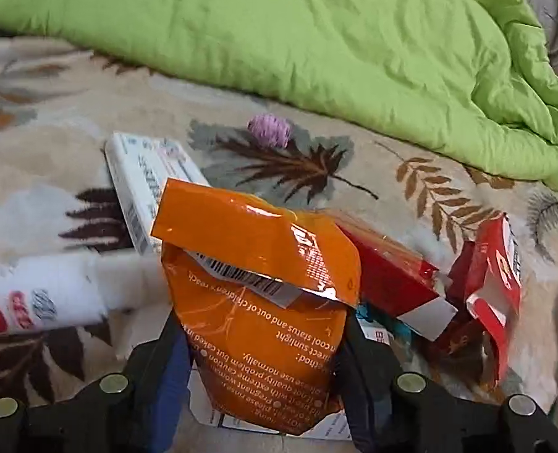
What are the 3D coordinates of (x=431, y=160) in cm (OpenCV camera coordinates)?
(17.5, -7.4, 40.6)

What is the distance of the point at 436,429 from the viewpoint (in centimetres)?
6.4

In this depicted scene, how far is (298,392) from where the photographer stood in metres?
0.099

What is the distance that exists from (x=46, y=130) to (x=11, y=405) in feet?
0.639

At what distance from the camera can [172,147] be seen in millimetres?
240

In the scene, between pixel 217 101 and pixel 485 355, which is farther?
pixel 217 101

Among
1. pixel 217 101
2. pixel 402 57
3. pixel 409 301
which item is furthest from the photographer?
pixel 402 57

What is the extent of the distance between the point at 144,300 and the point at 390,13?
1.531ft

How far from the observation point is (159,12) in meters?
0.310

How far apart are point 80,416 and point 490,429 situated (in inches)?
3.48

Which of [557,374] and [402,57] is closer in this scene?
[557,374]

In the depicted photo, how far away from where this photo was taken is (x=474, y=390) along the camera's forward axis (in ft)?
0.643

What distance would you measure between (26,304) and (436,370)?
213mm

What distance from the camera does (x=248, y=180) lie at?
0.268 metres

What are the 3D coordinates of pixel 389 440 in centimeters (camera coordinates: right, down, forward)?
(2.3, 4.5, 6.8)

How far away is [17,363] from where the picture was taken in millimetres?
121

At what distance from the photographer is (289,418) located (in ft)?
0.331

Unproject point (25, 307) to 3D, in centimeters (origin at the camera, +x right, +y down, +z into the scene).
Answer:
(-9.9, 3.3, 12.2)

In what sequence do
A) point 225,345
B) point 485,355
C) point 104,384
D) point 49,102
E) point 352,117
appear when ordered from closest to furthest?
point 104,384 < point 225,345 < point 485,355 < point 49,102 < point 352,117

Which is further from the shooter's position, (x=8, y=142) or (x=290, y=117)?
(x=290, y=117)

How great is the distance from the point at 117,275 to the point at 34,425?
84 millimetres

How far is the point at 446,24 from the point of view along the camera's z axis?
0.470 meters

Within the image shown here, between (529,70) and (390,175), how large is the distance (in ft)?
1.367
